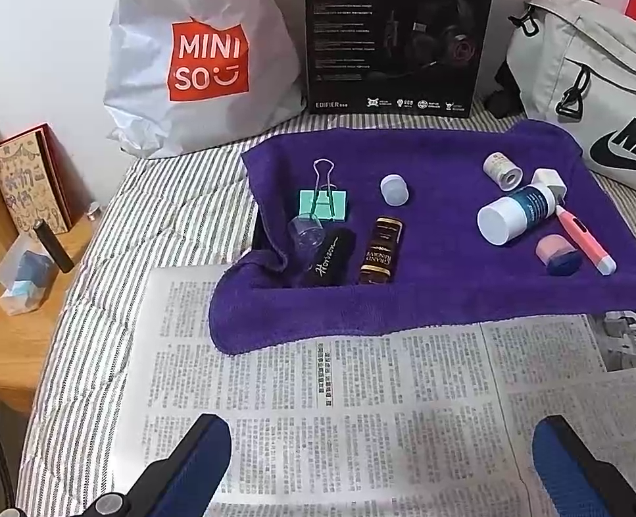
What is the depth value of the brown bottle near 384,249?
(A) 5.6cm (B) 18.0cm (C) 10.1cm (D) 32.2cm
D
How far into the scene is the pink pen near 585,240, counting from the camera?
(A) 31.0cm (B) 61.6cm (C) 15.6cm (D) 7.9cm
A
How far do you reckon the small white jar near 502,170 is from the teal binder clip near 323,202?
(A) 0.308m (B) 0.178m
B
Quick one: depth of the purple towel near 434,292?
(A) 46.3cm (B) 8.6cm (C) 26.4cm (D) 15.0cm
C
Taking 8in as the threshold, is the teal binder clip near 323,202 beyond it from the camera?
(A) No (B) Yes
B
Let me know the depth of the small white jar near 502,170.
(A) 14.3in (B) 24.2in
A
